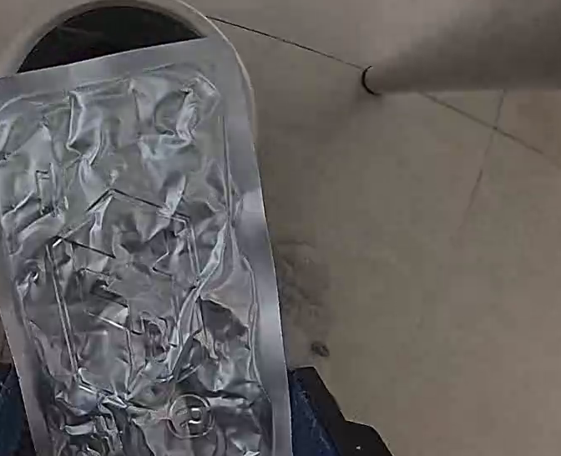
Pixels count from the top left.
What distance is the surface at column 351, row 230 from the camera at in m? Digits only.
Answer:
0.744
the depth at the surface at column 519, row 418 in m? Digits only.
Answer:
0.801
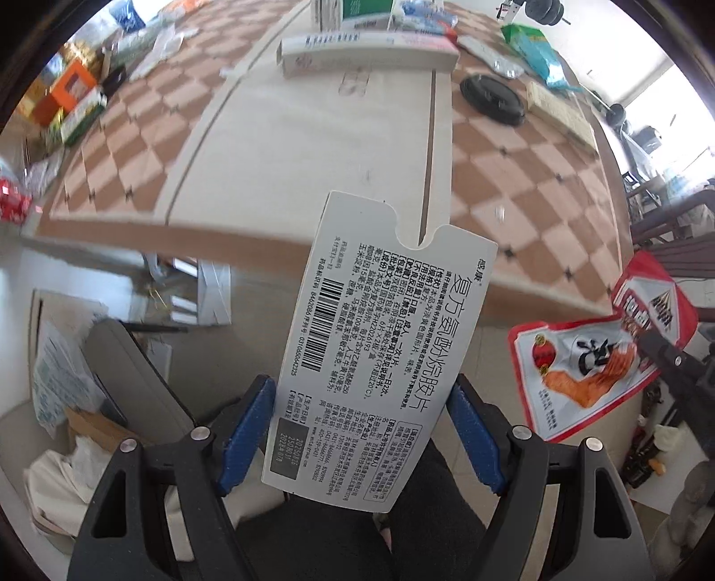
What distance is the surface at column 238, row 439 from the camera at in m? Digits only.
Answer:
0.070
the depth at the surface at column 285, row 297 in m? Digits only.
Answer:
0.972
